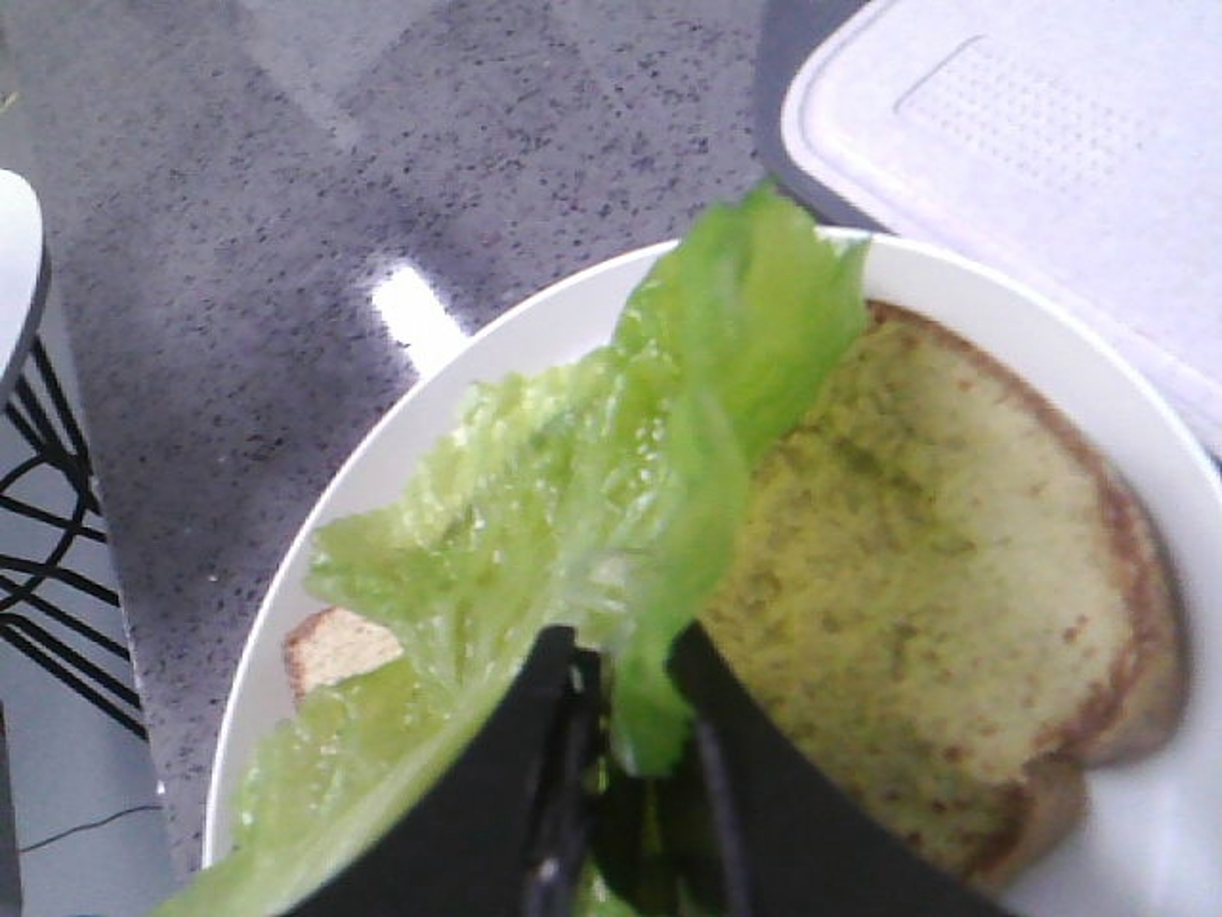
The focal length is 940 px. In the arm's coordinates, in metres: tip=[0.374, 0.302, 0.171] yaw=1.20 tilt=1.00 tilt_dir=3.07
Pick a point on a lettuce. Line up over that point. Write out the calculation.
Lettuce: pixel (583, 495)
Going straight down, the gripper lands at: (629, 694)
Offset right in the image ≈ -0.003 m
Offset up in the image ≈ 0.025 m
Image right, in the arm's axes = (cos(yaw), sin(yaw)) = (cos(1.20), sin(1.20)) = (0.362, 0.932)
Image up, in the arm's axes = (-sin(yaw), cos(yaw)) = (-0.932, 0.362)
Move = offset right * image right + offset up * image up = -0.003 * (0.362, 0.932) + 0.025 * (-0.932, 0.362) = (-0.024, 0.006) m
Goal = tip + move = (0.374, 0.302) + (-0.024, 0.006) = (0.350, 0.308) m
Distance to move = sqrt((-0.024)^2 + 0.006^2) = 0.025 m
Lined up before the move (within 0.02 m)? 0.025 >= 0.02, so no
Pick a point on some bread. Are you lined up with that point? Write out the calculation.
Bread: pixel (944, 606)
Going straight down, the gripper lands at: (629, 694)
Offset right in the image ≈ 0.035 m
Offset up in the image ≈ 0.017 m
Image right, in the arm's axes = (cos(yaw), sin(yaw)) = (cos(1.20), sin(1.20)) = (0.362, 0.932)
Image up, in the arm's axes = (-sin(yaw), cos(yaw)) = (-0.932, 0.362)
Move = offset right * image right + offset up * image up = 0.035 * (0.362, 0.932) + 0.017 * (-0.932, 0.362) = (-0.003, 0.039) m
Goal = tip + move = (0.374, 0.302) + (-0.003, 0.039) = (0.371, 0.341) m
Distance to move = sqrt((-0.003)^2 + 0.039^2) = 0.039 m
Lined up (within 0.02 m)? 0.039 >= 0.02, so no
